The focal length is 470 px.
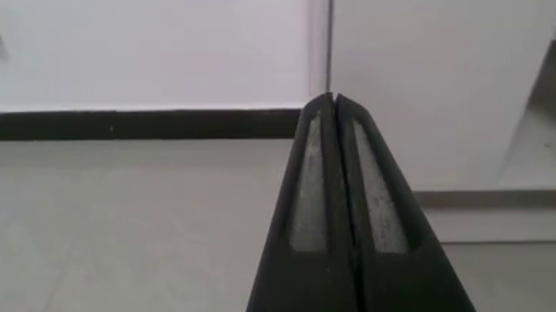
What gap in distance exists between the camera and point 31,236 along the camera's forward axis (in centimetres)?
65.1

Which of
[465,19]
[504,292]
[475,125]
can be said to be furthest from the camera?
[504,292]

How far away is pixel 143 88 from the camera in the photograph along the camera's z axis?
0.704 m

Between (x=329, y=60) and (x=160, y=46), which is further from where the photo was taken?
(x=160, y=46)

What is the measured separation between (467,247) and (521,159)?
14.4 cm

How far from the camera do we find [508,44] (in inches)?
16.08

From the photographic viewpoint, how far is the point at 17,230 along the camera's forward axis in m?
0.657

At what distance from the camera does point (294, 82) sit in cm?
69.5

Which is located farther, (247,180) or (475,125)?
(247,180)

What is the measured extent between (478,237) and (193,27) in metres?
0.489

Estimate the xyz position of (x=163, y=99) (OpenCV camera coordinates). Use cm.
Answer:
(-17.7, -8.8, 71.6)

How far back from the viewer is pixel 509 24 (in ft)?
1.292

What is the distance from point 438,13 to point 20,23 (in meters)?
0.558

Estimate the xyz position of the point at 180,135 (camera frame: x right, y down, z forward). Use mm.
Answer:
(-157, -34, 749)

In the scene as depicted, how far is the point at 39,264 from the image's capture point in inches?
24.49

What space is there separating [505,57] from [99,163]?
0.593 metres

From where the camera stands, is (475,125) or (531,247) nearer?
(475,125)

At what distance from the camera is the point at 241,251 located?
0.626m

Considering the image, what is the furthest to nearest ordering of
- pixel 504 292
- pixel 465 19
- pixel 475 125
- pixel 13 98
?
pixel 13 98 > pixel 504 292 > pixel 475 125 > pixel 465 19

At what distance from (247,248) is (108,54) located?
341 millimetres

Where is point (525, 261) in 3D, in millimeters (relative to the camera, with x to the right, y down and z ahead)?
(333, 142, 613)

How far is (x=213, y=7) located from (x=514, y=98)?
391 mm

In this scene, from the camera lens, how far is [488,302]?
57.6 centimetres
